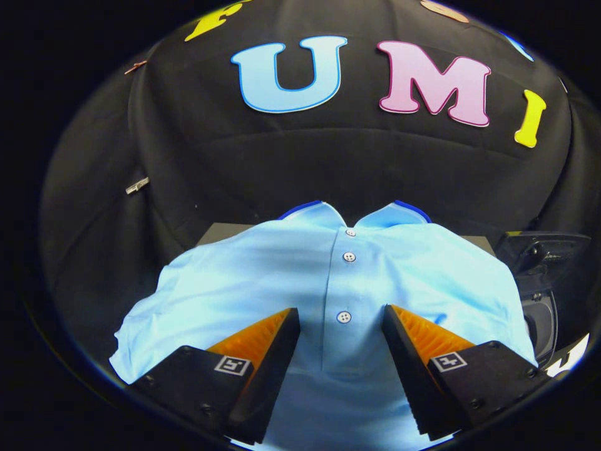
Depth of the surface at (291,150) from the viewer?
25.2 in
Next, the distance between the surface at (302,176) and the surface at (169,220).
28.6 in
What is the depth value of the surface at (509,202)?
21.8 in
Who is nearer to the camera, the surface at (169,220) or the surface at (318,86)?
the surface at (318,86)
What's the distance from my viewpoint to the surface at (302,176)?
27.8 in
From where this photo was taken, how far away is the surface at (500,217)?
24.4 in
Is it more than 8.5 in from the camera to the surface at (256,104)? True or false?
true
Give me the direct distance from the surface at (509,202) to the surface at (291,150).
38.4 in
